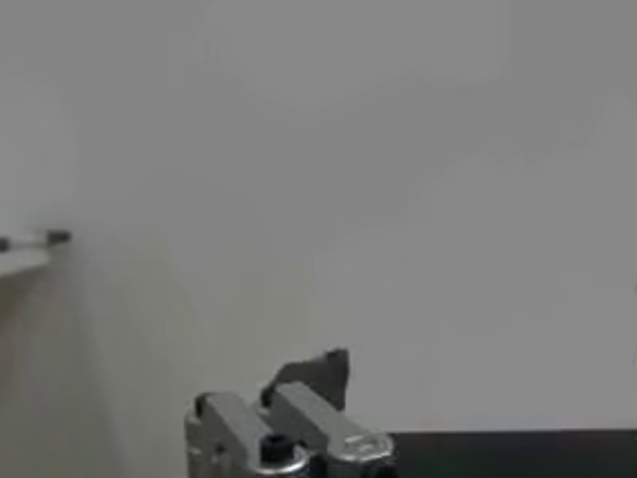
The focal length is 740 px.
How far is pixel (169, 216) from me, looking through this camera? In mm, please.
~720mm
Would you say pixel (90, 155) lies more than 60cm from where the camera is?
Yep
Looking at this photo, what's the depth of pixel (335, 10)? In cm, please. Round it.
~67cm
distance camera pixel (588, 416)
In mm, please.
~656mm
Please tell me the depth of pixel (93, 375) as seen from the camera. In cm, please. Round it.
~75cm
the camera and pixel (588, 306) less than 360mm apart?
Nope
